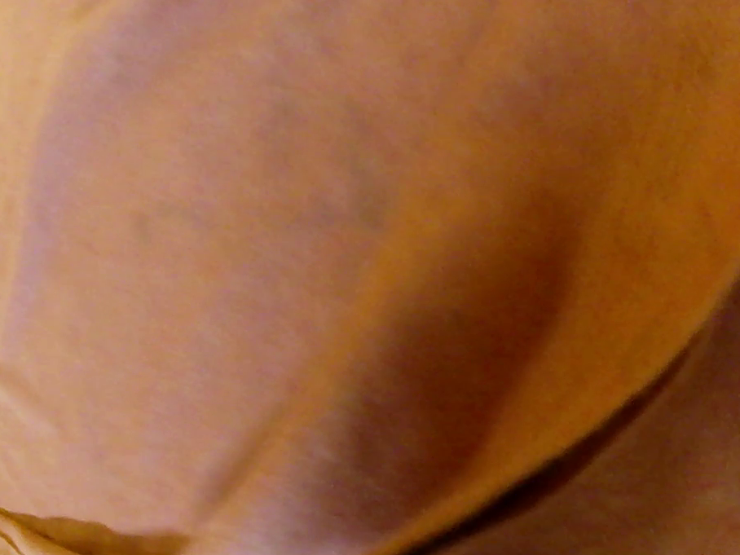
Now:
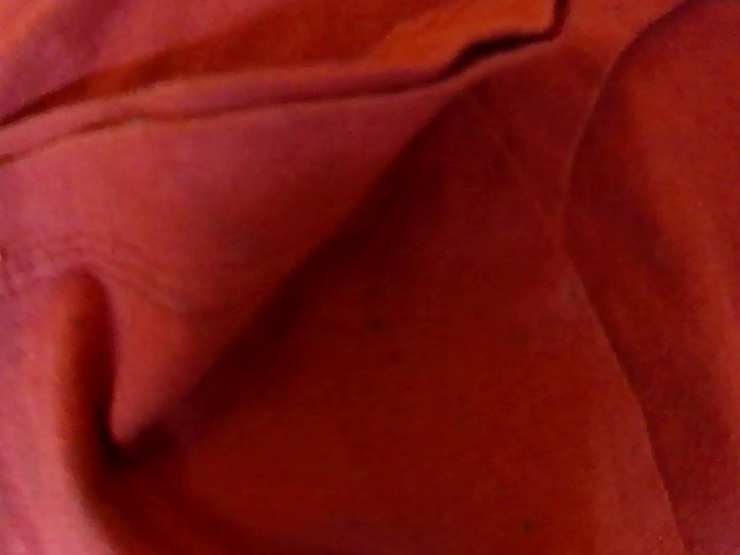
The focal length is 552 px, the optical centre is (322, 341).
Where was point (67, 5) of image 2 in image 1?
out of view
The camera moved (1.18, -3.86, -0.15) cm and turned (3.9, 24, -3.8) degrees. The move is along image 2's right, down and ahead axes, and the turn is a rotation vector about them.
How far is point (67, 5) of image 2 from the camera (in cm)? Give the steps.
Same point in image 1: out of view, so can't triangulate
Depth by eye ≈ 9.1 cm
